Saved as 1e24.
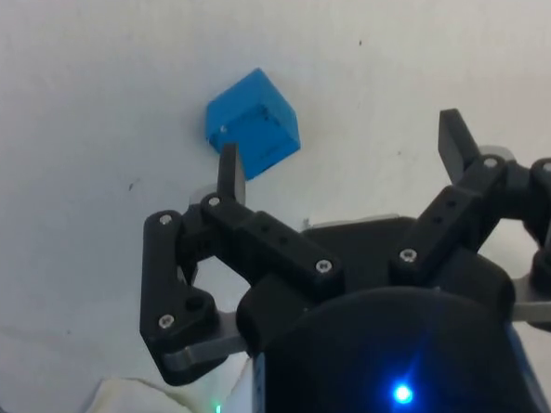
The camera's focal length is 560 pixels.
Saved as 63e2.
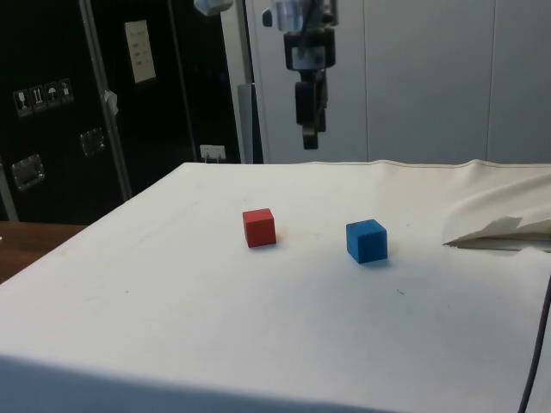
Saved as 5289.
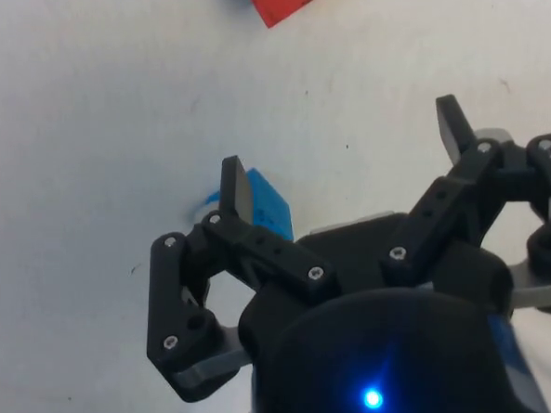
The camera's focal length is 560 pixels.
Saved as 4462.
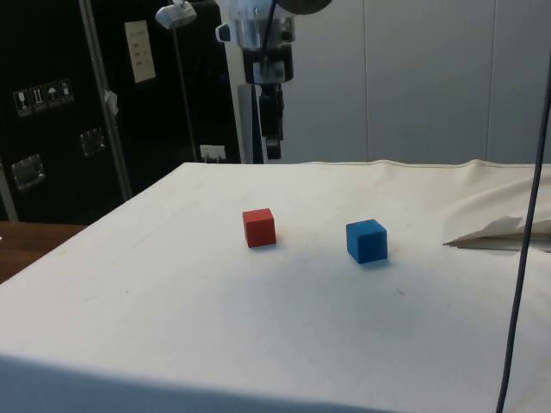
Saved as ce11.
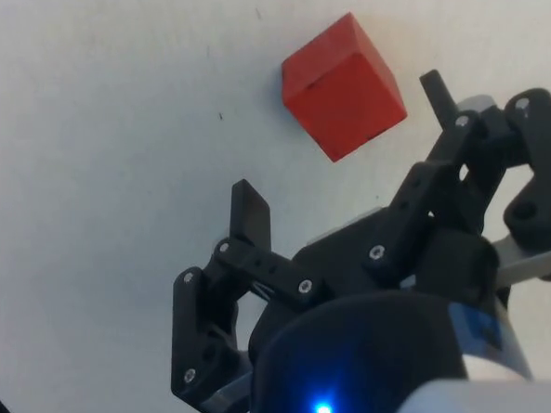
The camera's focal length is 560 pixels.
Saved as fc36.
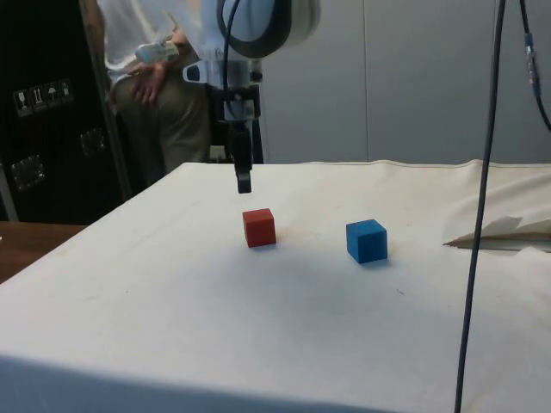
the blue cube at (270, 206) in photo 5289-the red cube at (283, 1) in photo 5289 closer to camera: the red cube
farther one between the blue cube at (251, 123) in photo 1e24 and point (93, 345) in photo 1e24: point (93, 345) in photo 1e24
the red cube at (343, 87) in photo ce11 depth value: 30 centimeters
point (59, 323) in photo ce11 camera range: 49 centimeters
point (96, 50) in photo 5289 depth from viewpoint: 38 centimeters
